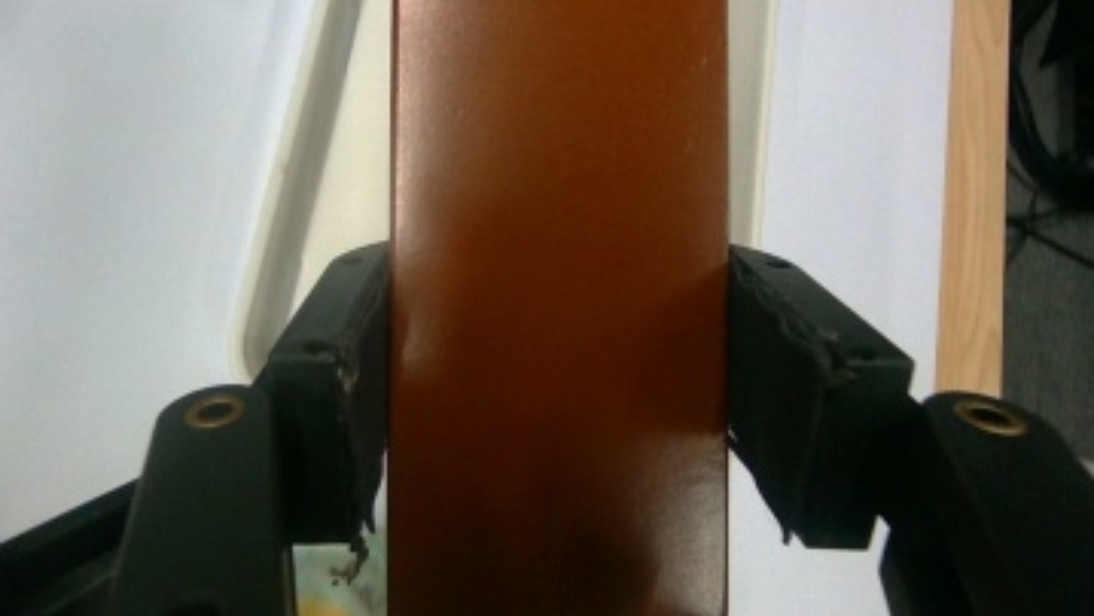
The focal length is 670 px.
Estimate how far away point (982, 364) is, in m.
0.402
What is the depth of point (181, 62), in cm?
26.4
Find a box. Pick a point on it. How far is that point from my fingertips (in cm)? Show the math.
Where the fingertips would meet: at (542, 303), depth ≈ 11.2 cm
Box: at (556, 251), depth ≈ 8.8 cm
Ahead = object depth − fingertip depth = 8.8 − 11.2 = -2.4 cm
Right of the fingertips ≈ 0.0 cm
Down from the fingertips ≈ -0.8 cm
Straight-line distance = √(ahead² + right² + down²) = √((-2.4)² + 0.0² + (-0.8)²) = 2.5 cm
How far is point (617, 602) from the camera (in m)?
0.087
